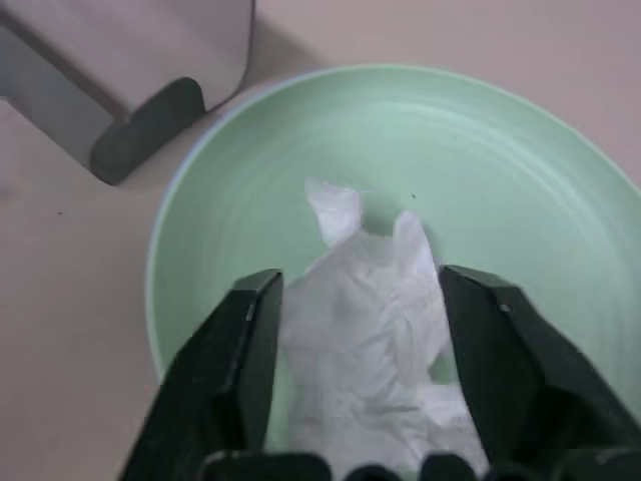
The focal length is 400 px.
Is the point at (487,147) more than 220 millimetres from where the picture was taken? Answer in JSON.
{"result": false}
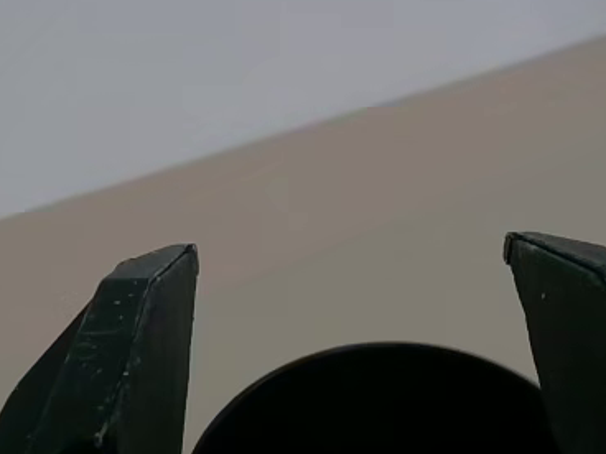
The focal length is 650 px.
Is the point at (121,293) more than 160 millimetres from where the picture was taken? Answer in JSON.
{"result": false}
